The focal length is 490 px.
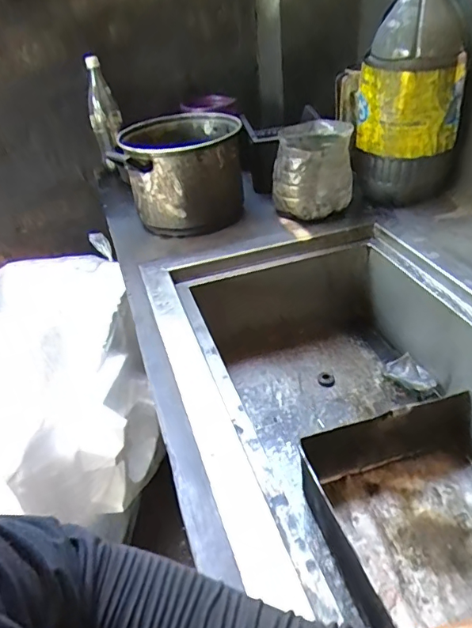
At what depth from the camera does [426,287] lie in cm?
85.1

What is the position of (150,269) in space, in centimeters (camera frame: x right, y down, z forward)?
(-16.4, -8.5, 92.9)

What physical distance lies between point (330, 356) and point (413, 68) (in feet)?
1.776

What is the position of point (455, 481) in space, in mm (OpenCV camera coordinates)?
(327, 249, 726)

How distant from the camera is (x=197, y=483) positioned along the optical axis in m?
0.532

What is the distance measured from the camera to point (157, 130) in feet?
3.600

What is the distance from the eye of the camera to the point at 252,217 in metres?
1.037

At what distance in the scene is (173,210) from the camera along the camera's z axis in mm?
978

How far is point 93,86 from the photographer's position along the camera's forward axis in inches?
47.08

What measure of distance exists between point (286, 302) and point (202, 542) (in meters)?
0.602

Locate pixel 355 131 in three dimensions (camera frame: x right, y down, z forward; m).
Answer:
(0.242, -0.371, 0.991)

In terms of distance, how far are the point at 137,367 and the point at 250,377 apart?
498 mm

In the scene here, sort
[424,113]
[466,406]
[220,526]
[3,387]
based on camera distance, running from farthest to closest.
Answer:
[3,387]
[424,113]
[466,406]
[220,526]

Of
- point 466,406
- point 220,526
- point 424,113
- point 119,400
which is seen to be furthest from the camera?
point 119,400

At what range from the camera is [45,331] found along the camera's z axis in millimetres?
1180

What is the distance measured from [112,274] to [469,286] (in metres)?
0.880

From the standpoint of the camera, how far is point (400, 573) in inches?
24.88

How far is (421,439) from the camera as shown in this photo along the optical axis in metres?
0.734

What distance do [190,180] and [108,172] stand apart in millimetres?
527

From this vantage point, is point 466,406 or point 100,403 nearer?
point 466,406

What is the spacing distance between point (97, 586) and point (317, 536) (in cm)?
45.6

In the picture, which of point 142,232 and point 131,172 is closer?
point 131,172

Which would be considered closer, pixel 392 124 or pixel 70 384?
pixel 392 124
